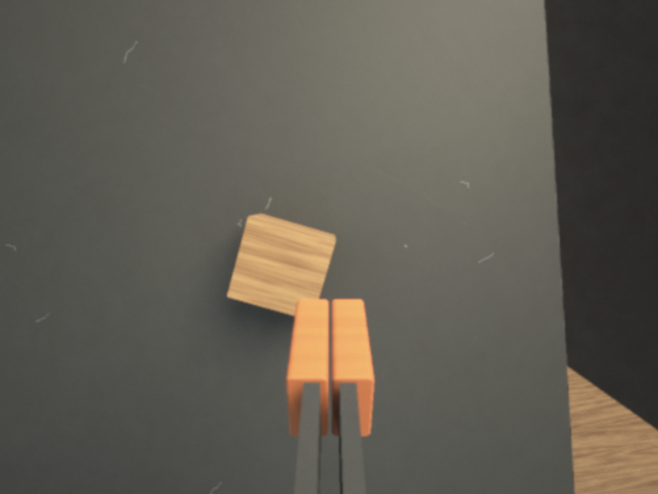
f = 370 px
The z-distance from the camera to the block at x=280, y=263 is 0.225 m.
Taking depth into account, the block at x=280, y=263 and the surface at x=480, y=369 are 0.172 m apart.
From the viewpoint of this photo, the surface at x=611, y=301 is 0.662 m away.
